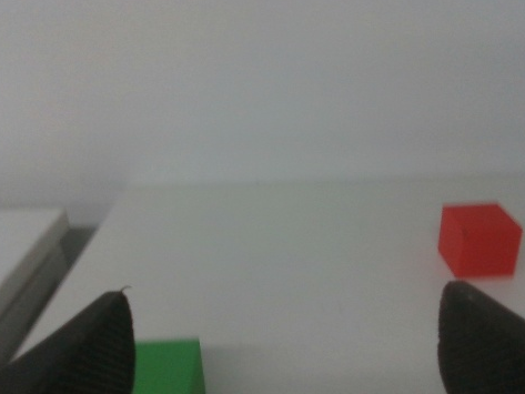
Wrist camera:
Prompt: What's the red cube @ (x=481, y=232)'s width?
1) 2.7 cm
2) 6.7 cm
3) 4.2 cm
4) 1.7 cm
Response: 2

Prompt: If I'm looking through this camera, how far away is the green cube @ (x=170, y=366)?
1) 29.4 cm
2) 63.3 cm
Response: 1

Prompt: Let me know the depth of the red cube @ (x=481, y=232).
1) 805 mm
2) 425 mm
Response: 2

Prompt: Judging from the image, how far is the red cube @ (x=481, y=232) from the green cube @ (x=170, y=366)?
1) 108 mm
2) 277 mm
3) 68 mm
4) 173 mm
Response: 2

